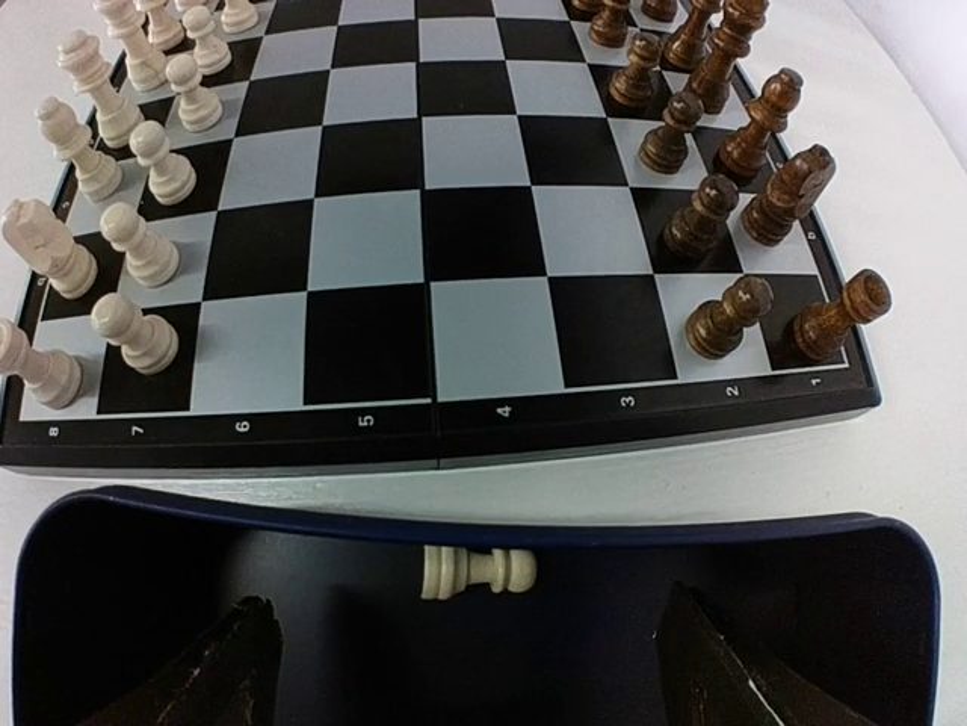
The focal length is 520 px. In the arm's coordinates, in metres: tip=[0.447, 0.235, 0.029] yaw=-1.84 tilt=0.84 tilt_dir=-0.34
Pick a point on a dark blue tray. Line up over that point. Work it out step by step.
Dark blue tray: at (129, 570)
Spot straight below the gripper: (461, 613)
Offset right in the image: about -0.078 m
Offset up in the image: about 0.007 m
Image right, in the arm's axes = (cos(yaw), sin(yaw)) = (cos(-1.84), sin(-1.84)) = (-0.266, -0.964)
Image up, in the arm's axes = (-sin(yaw), cos(yaw)) = (0.964, -0.266)
Move = offset right * image right + offset up * image up = -0.078 * (-0.266, -0.964) + 0.007 * (0.964, -0.266) = (0.027, 0.073) m
Target = tip + move = (0.447, 0.235) + (0.027, 0.073) = (0.474, 0.308) m
Length of the move = sqrt(0.027^2 + 0.073^2) = 0.078 m
Lined up before the move (within 0.02 m)? 0.078 >= 0.02, so no
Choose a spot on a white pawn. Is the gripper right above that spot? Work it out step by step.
White pawn: at (145, 339)
Spot straight below the gripper: (461, 613)
Offset right in the image: about -0.082 m
Offset up in the image: about 0.064 m
Image right, in the arm's axes = (cos(yaw), sin(yaw)) = (cos(-1.84), sin(-1.84)) = (-0.266, -0.964)
Image up, in the arm's axes = (-sin(yaw), cos(yaw)) = (0.964, -0.266)
Move = offset right * image right + offset up * image up = -0.082 * (-0.266, -0.964) + 0.064 * (0.964, -0.266) = (0.084, 0.062) m
Target = tip + move = (0.447, 0.235) + (0.084, 0.062) = (0.531, 0.297) m
Length of the move = sqrt(0.084^2 + 0.062^2) = 0.104 m
Lined up (within 0.02 m)? 0.104 >= 0.02, so no
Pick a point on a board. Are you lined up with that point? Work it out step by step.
Board: at (428, 279)
Spot straight below the gripper: (461, 613)
Offset right in the image: about -0.009 m
Offset up in the image: about 0.086 m
Image right, in the arm's axes = (cos(yaw), sin(yaw)) = (cos(-1.84), sin(-1.84)) = (-0.266, -0.964)
Image up, in the arm's axes = (-sin(yaw), cos(yaw)) = (0.964, -0.266)
Move = offset right * image right + offset up * image up = -0.009 * (-0.266, -0.964) + 0.086 * (0.964, -0.266) = (0.085, -0.014) m
Target = tip + move = (0.447, 0.235) + (0.085, -0.014) = (0.532, 0.221) m
Length of the move = sqrt(0.085^2 + (-0.014)^2) = 0.086 m
Lined up (within 0.02 m)? 0.086 >= 0.02, so no
